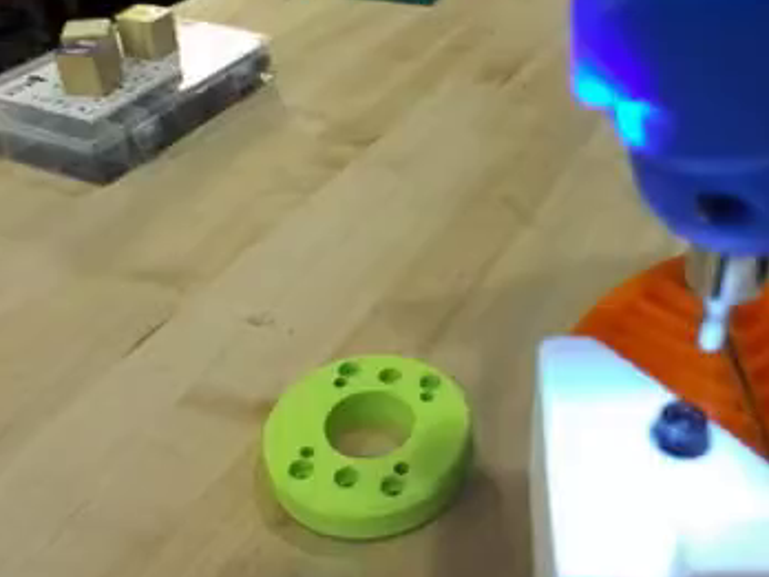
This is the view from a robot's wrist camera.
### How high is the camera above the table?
The camera is at 0.289 m.

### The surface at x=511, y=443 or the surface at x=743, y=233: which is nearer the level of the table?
The surface at x=511, y=443 is lower.

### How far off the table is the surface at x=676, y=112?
Its height is 0.251 m.

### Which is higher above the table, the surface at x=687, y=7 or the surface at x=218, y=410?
The surface at x=687, y=7 is higher.

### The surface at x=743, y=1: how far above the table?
It's 0.265 m up.

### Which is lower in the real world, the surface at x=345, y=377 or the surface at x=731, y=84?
It's the surface at x=345, y=377.

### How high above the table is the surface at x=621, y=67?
It's 0.255 m up.

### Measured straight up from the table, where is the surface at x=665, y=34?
It's 0.260 m up.

